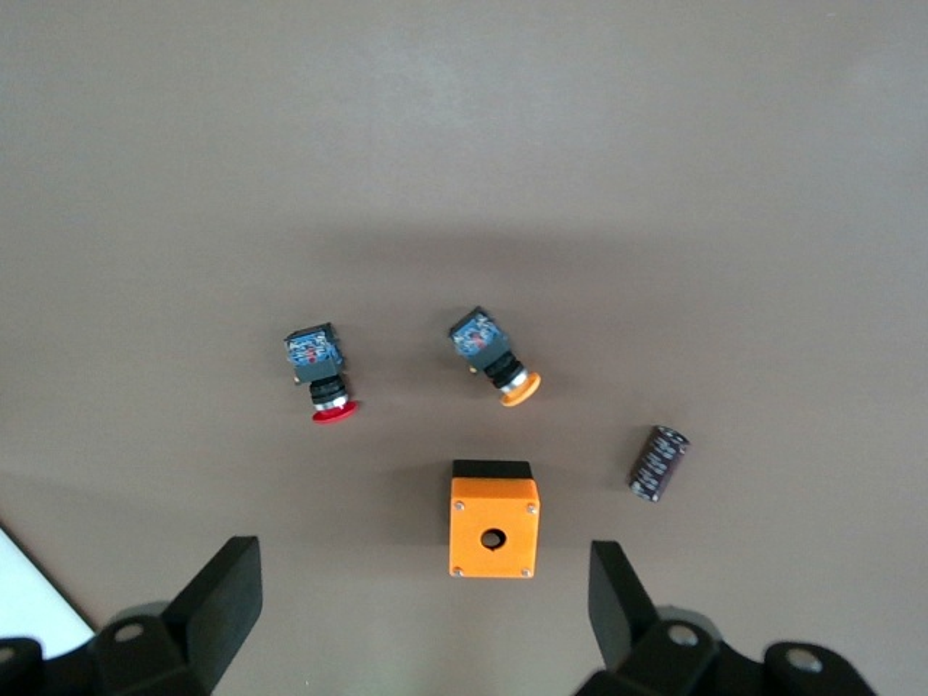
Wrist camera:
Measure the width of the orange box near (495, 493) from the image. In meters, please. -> 0.071 meters.
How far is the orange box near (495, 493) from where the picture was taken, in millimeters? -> 458 millimeters.
